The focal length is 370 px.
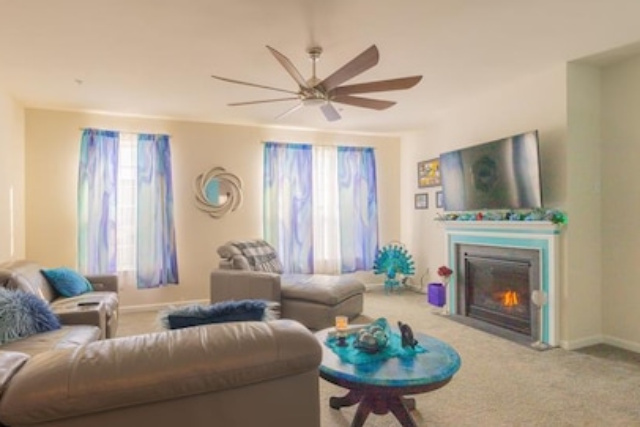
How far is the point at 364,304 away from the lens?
16.8 ft

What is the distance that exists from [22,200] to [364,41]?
4.19 metres

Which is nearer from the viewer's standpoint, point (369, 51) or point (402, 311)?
point (369, 51)

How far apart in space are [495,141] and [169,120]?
3990 millimetres

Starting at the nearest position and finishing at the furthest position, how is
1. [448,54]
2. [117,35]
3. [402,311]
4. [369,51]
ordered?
[369,51] → [117,35] → [448,54] → [402,311]

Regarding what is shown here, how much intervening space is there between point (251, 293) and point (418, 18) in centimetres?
286

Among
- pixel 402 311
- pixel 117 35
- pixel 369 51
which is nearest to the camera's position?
pixel 369 51

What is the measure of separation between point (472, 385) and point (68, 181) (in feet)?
15.9

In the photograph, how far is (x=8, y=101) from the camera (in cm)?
387

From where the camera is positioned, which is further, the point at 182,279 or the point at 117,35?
the point at 182,279

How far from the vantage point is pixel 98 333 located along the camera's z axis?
255 cm

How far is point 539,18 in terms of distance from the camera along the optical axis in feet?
9.10

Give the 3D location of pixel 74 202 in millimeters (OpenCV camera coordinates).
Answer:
(-3055, -126, 4488)

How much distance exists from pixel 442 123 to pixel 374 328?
3.80 m

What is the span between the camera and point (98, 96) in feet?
13.3

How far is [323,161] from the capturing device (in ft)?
19.4

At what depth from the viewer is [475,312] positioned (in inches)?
173

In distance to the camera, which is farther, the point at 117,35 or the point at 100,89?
the point at 100,89

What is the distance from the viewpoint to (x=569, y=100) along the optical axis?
11.7ft

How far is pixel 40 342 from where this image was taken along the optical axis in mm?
2060

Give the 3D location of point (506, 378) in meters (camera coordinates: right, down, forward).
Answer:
(1.37, 1.23, 2.78)

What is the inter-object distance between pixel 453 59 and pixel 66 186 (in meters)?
4.51

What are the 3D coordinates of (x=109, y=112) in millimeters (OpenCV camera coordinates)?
(-2666, -1254, 4648)
